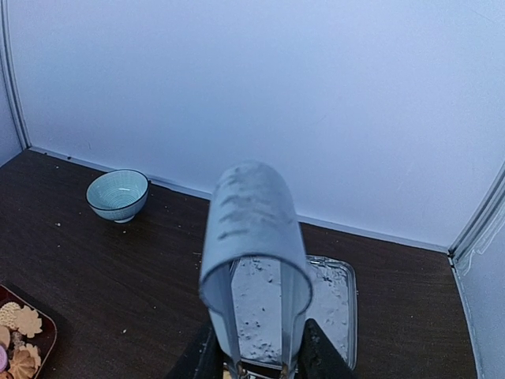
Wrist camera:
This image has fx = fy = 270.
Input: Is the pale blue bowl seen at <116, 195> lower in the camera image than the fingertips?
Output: No.
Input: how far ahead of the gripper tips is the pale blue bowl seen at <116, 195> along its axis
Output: 33.3 centimetres.
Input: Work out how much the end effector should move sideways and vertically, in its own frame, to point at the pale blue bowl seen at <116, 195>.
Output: Left 25.6 centimetres, down 10.2 centimetres.
